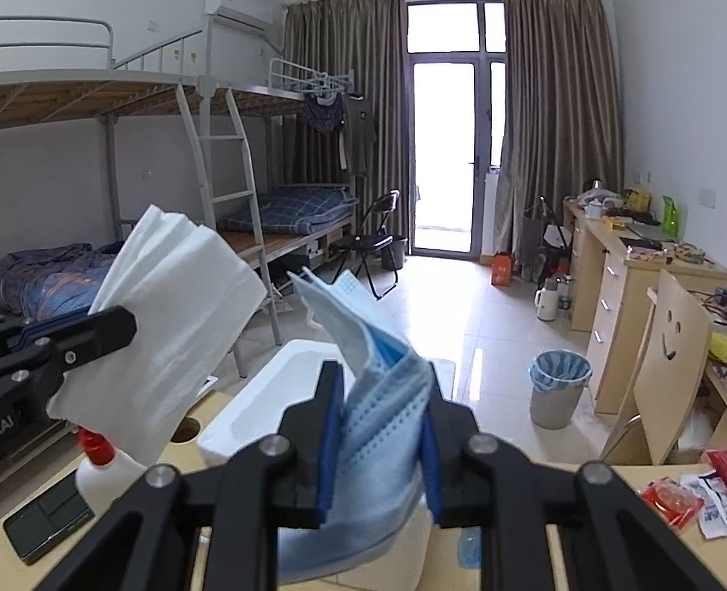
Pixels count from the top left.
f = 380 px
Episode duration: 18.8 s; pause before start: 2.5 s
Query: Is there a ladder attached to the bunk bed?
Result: Yes, there is.
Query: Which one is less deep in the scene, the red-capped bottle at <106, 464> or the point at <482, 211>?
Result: the red-capped bottle at <106, 464>
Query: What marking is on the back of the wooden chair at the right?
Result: It has a simple smiley face on it.
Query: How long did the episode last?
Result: 18.8 s
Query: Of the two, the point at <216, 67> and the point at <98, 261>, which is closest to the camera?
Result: the point at <98, 261>
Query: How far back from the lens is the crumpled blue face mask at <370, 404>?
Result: 0.10 metres
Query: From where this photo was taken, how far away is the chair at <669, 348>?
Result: 0.70 metres
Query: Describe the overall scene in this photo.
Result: A black gripper holds a light blue item over a desk in a dorm-style room, while another black gripper on the left holds a white sheet. Metal-framed bunk beds stand along the left wall, and wooden desks cluttered with belongings line the right. A bright glass door between long curtains is at the far end.
